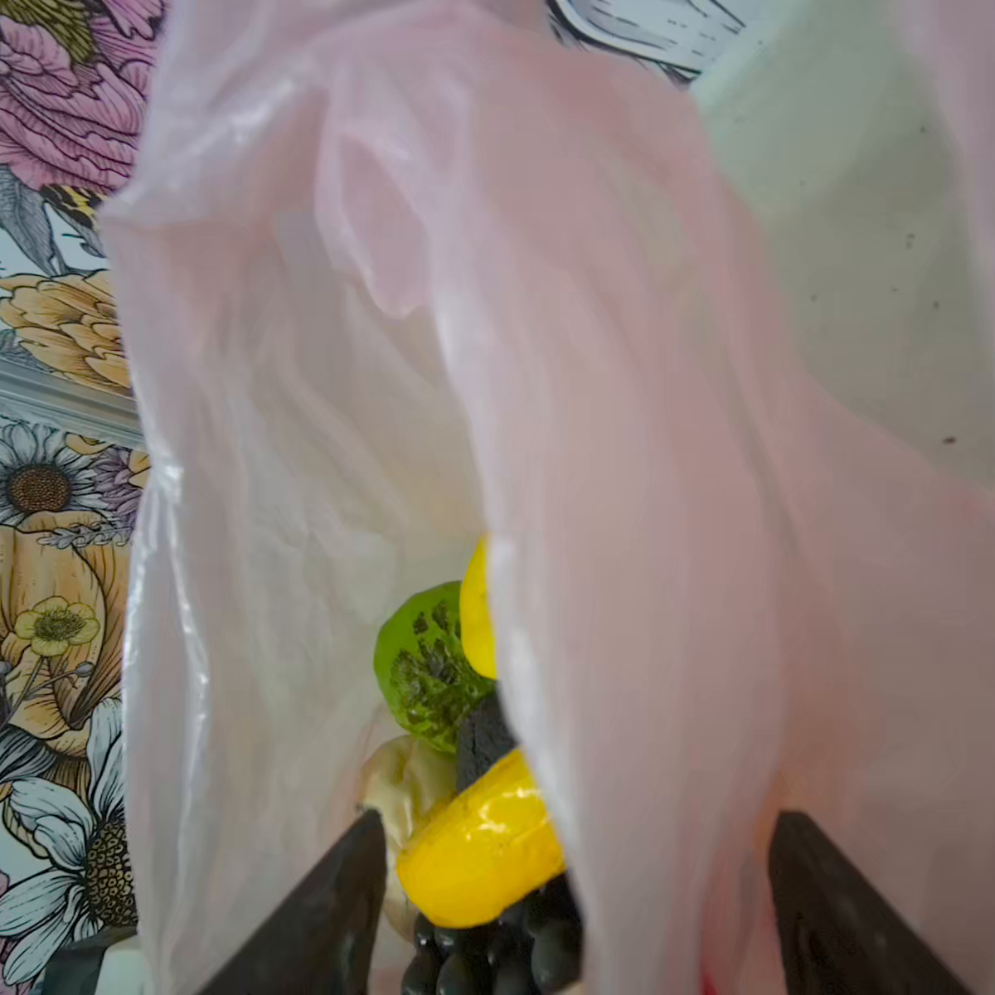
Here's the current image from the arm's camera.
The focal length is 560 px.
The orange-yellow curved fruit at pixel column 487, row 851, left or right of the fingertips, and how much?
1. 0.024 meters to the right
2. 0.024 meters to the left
2. 0.024 meters to the left

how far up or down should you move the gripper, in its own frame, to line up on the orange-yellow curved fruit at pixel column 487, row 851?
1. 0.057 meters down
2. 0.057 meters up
1. 0.057 meters down

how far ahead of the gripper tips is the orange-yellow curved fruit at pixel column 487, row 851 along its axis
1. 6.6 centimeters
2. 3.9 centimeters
2. 3.9 centimeters

